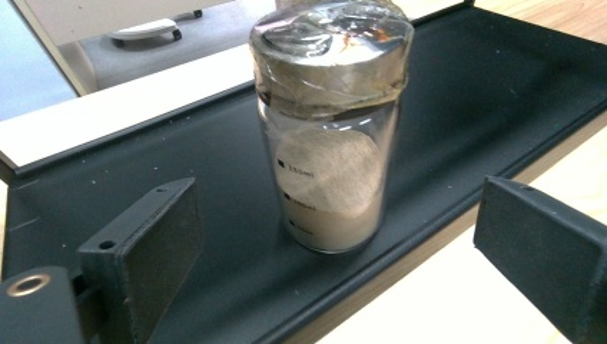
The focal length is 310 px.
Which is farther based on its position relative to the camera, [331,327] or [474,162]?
[474,162]

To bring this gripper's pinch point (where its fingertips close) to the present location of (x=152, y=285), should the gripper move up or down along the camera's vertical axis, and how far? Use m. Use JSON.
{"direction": "down", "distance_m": 0.018}

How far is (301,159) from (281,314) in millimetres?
77

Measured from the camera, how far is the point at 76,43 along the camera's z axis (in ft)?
4.842

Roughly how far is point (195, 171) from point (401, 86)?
0.153 m

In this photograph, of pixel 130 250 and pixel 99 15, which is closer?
pixel 130 250

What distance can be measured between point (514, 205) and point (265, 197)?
0.137m

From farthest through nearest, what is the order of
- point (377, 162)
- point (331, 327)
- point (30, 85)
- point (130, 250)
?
1. point (30, 85)
2. point (331, 327)
3. point (377, 162)
4. point (130, 250)

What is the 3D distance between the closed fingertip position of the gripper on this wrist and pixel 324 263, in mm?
61

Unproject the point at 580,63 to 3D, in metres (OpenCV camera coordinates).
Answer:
(0.245, -0.096, 0.274)

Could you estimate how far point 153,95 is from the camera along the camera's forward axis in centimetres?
30.6

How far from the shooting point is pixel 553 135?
20.8 centimetres

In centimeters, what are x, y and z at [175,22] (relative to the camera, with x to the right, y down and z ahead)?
(-79.5, -92.7, 191.0)

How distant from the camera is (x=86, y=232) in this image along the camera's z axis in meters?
0.182

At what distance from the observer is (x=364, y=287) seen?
16.4cm

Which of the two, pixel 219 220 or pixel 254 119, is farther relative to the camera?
pixel 254 119

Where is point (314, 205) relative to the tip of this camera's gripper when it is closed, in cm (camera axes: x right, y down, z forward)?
(-0.5, 0.7, 2.0)

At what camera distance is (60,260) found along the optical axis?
17.0 cm

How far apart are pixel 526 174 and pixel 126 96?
35.0 centimetres

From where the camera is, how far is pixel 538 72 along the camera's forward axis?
26.8 cm

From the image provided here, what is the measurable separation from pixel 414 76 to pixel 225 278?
0.748 ft

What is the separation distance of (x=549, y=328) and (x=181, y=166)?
0.226 meters

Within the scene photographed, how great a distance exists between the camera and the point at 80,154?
227mm

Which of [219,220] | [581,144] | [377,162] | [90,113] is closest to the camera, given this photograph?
[377,162]

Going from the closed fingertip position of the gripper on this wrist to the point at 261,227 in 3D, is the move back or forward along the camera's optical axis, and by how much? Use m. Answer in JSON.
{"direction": "forward", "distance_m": 0.064}

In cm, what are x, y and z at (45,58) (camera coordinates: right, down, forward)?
(-90.3, -39.8, 107.5)

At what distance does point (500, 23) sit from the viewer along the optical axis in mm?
339
